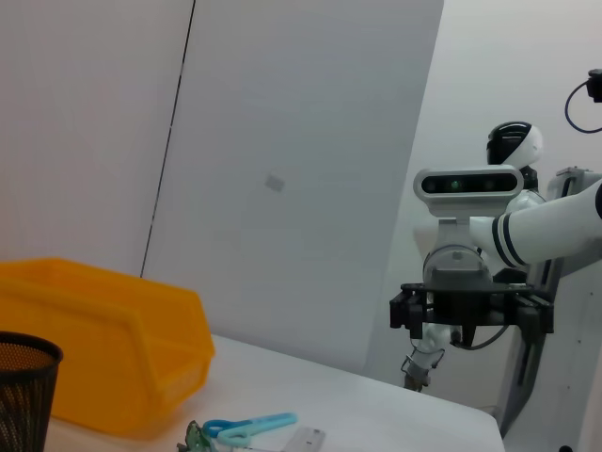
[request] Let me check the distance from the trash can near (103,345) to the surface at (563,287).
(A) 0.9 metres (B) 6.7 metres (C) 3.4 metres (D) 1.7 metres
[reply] (D)
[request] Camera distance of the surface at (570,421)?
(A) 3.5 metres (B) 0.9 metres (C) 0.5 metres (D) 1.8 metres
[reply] (D)
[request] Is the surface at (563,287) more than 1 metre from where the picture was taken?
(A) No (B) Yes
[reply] (B)
